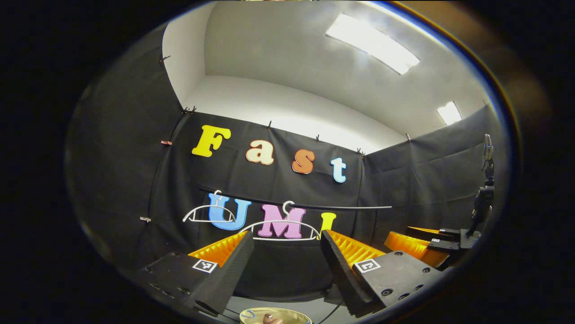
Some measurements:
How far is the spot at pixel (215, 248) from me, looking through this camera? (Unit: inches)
The spot at pixel (215, 248) sits about 4 in away.
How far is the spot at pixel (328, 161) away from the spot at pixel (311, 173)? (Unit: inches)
I get 9 in.
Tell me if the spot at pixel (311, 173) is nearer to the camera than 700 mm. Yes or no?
No
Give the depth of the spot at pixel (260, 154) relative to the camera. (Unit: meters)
That's 1.19 m.
